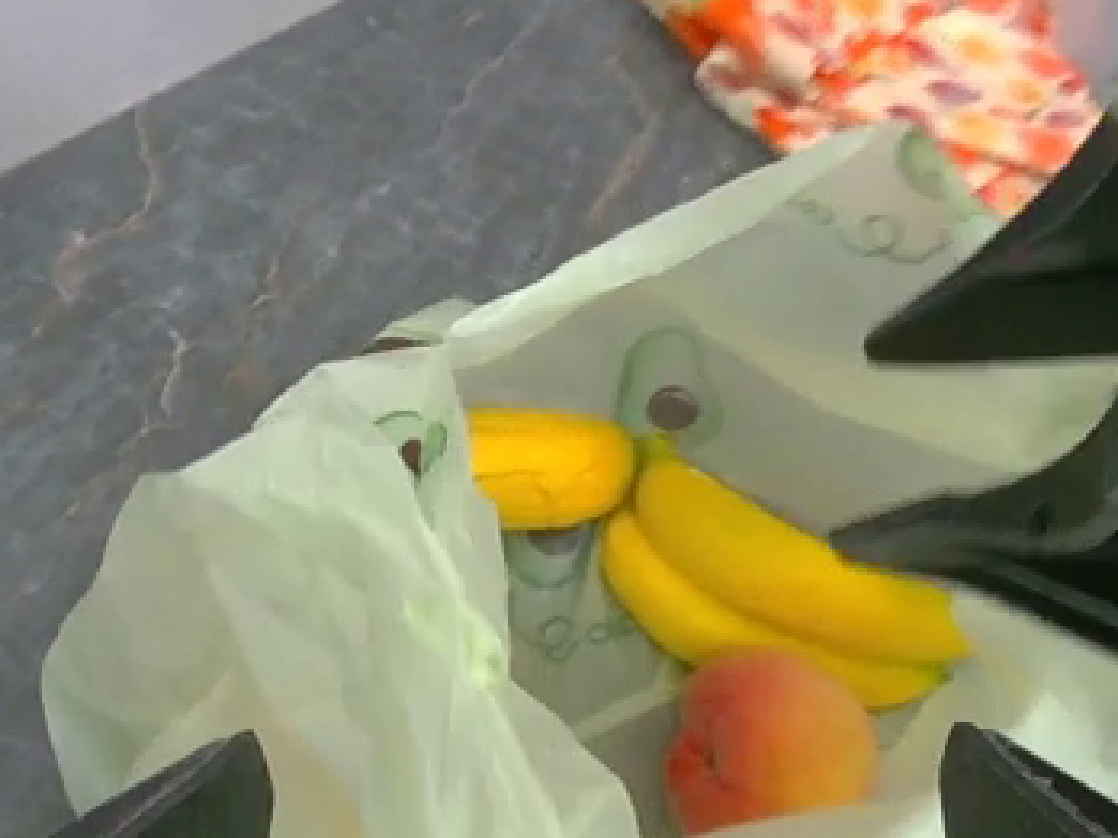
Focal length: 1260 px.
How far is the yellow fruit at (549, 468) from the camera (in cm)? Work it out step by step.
Real span ≈ 4.6 cm
Edges: (549, 412), (549, 528)
Span in the image = 528 - 412 = 116 px
Distance = focal length * real span / span in the image = 1260 * 4.6 / 116 = 50.0 cm
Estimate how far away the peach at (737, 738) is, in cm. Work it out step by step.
Real span ≈ 7.7 cm
Edges: (666, 753), (864, 713)
Span in the image = sqrt((864 - 666)^2 + (753 - 713)^2) = 202 px
Distance = focal length * real span / span in the image = 1260 * 7.7 / 202 = 48.0 cm
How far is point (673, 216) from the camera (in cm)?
36.2
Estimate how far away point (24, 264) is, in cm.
51.4
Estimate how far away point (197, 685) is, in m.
0.39
